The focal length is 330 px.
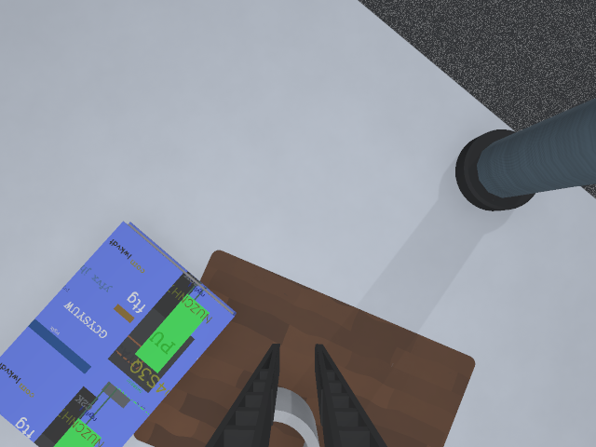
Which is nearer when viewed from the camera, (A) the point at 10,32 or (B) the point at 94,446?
(B) the point at 94,446

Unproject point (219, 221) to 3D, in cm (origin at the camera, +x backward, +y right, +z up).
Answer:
(-36.5, -8.7, 0.3)

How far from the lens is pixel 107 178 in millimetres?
360

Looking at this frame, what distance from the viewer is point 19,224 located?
1.161ft

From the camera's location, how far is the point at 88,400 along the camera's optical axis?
334 mm

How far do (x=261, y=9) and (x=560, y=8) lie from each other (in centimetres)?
135.8

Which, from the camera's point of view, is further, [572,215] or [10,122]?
[572,215]

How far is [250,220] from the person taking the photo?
1.202 ft

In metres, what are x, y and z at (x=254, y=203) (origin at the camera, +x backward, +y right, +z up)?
(-0.367, -0.048, 0.022)

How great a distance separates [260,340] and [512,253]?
30.4 cm

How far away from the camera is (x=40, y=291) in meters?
0.352

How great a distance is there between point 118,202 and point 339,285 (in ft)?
0.850

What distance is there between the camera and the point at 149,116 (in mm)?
365

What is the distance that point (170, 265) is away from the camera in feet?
1.125

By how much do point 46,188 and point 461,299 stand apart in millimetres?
475

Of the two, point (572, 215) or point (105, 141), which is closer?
point (105, 141)

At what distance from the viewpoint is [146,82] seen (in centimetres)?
36.6
